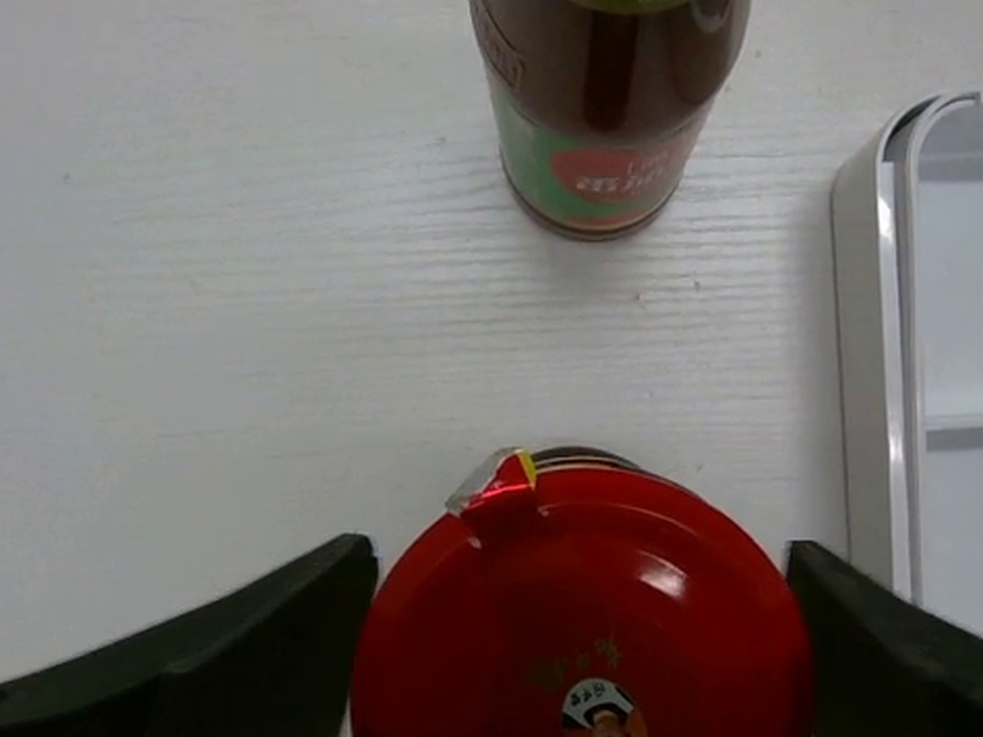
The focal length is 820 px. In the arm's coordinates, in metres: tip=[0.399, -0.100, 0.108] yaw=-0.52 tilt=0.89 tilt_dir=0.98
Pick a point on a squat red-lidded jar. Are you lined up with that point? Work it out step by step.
Squat red-lidded jar: pixel (582, 706)
Going straight down, the gripper lands at: (573, 556)
Error right in the image ≈ 0.001 m
Error up in the image ≈ -0.017 m
Image right, in the arm's axes = (cos(yaw), sin(yaw)) = (cos(-0.52), sin(-0.52)) = (0.868, -0.497)
Image up, in the arm's axes = (-sin(yaw), cos(yaw)) = (0.497, 0.868)
Move = error right × image right + error up × image up = 0.001 × (0.868, -0.497) + (-0.017) × (0.497, 0.868) = (-0.008, -0.015) m
Goal = tip + move = (0.399, -0.100) + (-0.008, -0.015) = (0.391, -0.115) m
Length of the move = √((-0.008)² + (-0.015)²) = 0.017 m
Lined up (within 0.02 m)? 0.017 < 0.02, so yes
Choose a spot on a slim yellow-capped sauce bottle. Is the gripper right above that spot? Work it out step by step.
Slim yellow-capped sauce bottle: pixel (603, 96)
Going straight down, the gripper lands at: (573, 556)
Error right in the image ≈ 0.006 m
Error up in the image ≈ 0.083 m
Image right, in the arm's axes = (cos(yaw), sin(yaw)) = (cos(-0.52), sin(-0.52)) = (0.868, -0.497)
Image up, in the arm's axes = (-sin(yaw), cos(yaw)) = (0.497, 0.868)
Move = error right × image right + error up × image up = 0.006 × (0.868, -0.497) + 0.083 × (0.497, 0.868) = (0.046, 0.069) m
Goal = tip + move = (0.399, -0.100) + (0.046, 0.069) = (0.445, -0.031) m
Length of the move = √(0.046² + 0.069²) = 0.083 m
Lined up (within 0.02 m)? 0.083 ≥ 0.02, so no
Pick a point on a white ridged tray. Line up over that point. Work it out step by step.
White ridged tray: pixel (868, 334)
Going straight down, the gripper lands at: (573, 556)
Error right in the image ≈ 0.083 m
Error up in the image ≈ 0.052 m
Image right, in the arm's axes = (cos(yaw), sin(yaw)) = (cos(-0.52), sin(-0.52)) = (0.868, -0.497)
Image up, in the arm's axes = (-sin(yaw), cos(yaw)) = (0.497, 0.868)
Move = error right × image right + error up × image up = 0.083 × (0.868, -0.497) + 0.052 × (0.497, 0.868) = (0.098, 0.004) m
Goal = tip + move = (0.399, -0.100) + (0.098, 0.004) = (0.497, -0.096) m
Length of the move = √(0.098² + 0.004²) = 0.098 m
Lined up already (within 0.02 m)? 0.098 ≥ 0.02, so no
